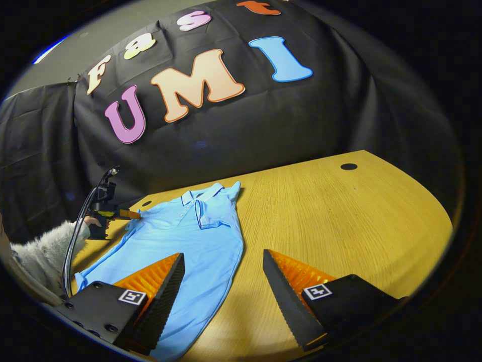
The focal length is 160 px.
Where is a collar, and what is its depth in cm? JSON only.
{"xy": [209, 191], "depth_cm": 57.5}
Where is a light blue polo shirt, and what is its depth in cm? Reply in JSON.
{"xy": [189, 225], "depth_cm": 39.8}
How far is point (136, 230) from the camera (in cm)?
44.8
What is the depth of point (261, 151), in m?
0.61
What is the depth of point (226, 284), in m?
0.19
